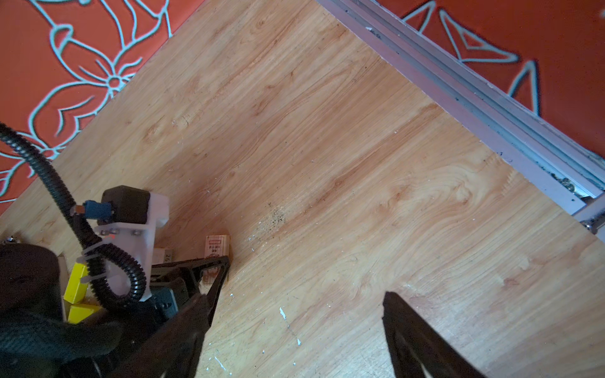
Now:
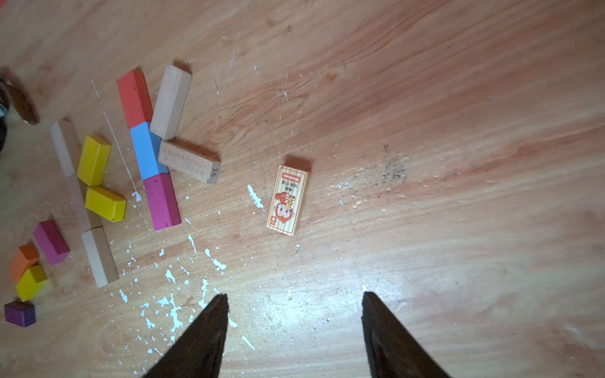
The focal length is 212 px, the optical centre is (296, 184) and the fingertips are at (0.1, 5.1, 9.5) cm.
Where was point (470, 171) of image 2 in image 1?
[317, 202]
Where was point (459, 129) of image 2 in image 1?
[303, 182]
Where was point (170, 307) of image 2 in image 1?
out of view
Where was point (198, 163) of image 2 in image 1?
[156, 254]
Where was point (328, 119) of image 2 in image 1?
[235, 199]
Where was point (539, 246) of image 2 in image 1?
[367, 235]
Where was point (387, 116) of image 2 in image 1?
[266, 186]
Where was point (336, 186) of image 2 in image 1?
[247, 239]
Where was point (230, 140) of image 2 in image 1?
[178, 231]
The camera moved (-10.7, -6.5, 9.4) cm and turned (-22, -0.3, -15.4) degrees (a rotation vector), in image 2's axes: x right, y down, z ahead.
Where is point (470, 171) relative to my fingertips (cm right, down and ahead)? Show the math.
Match in image 1: (317, 202)
Lens distortion: small
With the camera's turn undone = (317, 202) rotated by (22, 0.3, 15.4) degrees = (324, 125)
Shift in x = 324 - 470 = -146 px
Pixels from centre = 324 - 296 = 28 px
Depth = (focal length * move right - pixels from centre * move ahead) / shift = (212 * (-10.7) - 28 * 9.4) / (-146) = (-2268.4 - 263.2) / (-146) = -2531.6 / (-146) = 17.3 cm
Right of the camera = (x - centre x) * depth / focal length = (470 - 296) * 17.3 / 212 = 14.2 cm
Down from the camera = (y - centre y) * depth / focal length = (171 - 184) * 17.3 / 212 = -1.1 cm
Offset = (right, down, depth) - fingertips = (14.2, -1.1, 17.3) - (0.1, 5.1, 9.5) = (14.1, -6.2, 7.8) cm
If I closed now, would that point be between the fingertips? no
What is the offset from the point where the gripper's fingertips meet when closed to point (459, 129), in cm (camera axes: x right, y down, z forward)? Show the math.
Match in image 1: (303, 182)
Lens distortion: small
With the camera's turn undone = (303, 182) rotated by (22, 0.3, 15.4) degrees = (317, 99)
Shift in x = 317 - 459 = -142 px
Pixels from centre = 317 - 296 = 21 px
Depth = (focal length * move right - pixels from centre * move ahead) / shift = (212 * (-10.7) - 21 * 9.4) / (-142) = (-2268.4 - 197.4) / (-142) = -2465.8 / (-142) = 17.4 cm
Right of the camera: about 13.4 cm
Down from the camera: about -4.2 cm
Offset = (right, down, depth) - fingertips = (13.4, -4.2, 17.4) - (0.1, 5.1, 9.5) = (13.3, -9.3, 7.9) cm
If I closed now, would that point be between the fingertips? no
